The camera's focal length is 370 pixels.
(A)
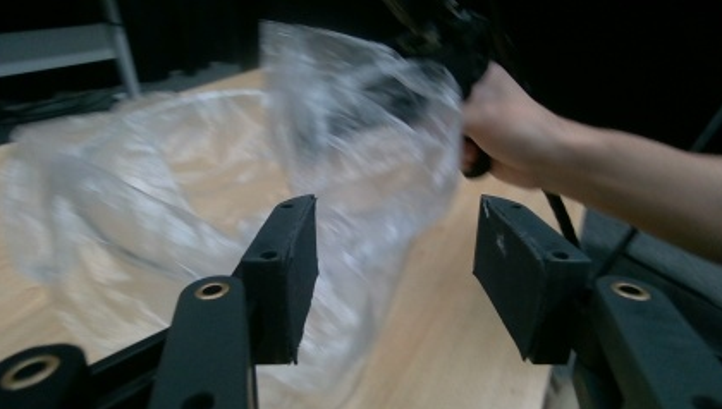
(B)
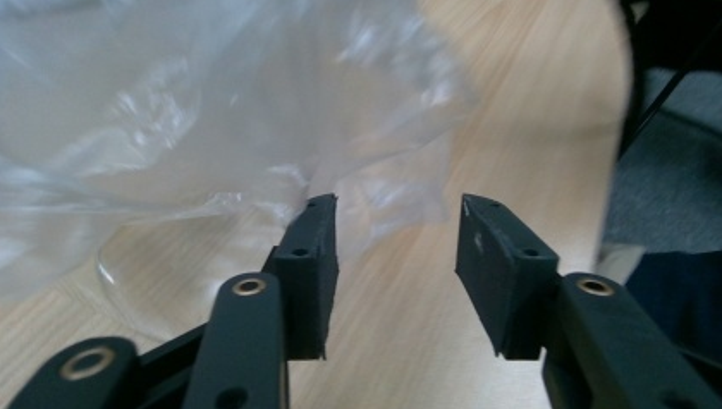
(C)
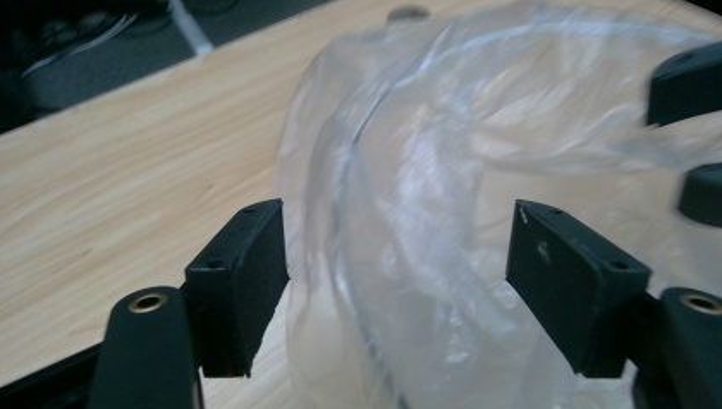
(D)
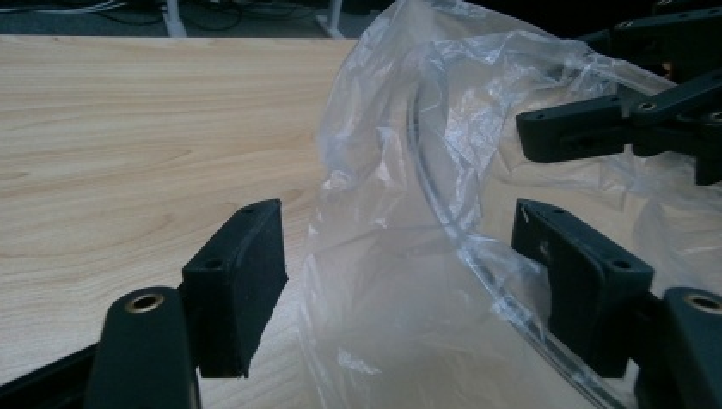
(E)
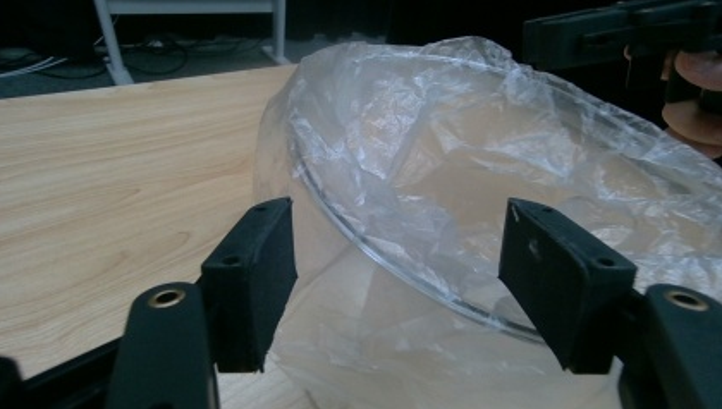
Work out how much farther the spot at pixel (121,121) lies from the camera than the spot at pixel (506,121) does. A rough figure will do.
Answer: around 0.15 metres
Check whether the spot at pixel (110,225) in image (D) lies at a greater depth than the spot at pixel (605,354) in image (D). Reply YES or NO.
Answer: YES
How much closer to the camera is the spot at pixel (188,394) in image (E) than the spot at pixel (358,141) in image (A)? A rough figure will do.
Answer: 0.17 metres
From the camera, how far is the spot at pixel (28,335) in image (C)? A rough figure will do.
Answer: around 0.24 metres
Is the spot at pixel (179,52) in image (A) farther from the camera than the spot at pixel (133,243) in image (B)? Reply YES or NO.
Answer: YES
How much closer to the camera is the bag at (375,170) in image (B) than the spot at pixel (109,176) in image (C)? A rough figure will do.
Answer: 0.08 metres
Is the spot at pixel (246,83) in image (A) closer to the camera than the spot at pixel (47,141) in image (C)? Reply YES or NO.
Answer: NO
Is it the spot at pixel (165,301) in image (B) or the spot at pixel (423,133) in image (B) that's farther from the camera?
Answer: the spot at pixel (423,133) in image (B)
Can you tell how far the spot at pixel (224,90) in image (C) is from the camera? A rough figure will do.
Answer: around 0.37 metres
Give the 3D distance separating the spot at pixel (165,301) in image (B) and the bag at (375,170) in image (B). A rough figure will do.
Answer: around 0.14 metres
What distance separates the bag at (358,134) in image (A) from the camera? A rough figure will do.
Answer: around 0.21 metres
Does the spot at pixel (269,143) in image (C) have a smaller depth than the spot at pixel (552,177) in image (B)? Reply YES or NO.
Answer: NO
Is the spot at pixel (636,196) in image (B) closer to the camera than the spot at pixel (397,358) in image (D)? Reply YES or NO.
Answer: NO
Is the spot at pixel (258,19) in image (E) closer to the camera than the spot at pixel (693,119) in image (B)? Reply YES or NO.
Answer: NO
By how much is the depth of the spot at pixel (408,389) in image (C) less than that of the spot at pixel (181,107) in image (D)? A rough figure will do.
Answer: 0.10 metres
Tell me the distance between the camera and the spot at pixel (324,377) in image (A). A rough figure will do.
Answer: around 0.26 metres
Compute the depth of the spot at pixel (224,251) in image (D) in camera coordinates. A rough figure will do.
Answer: around 0.08 metres
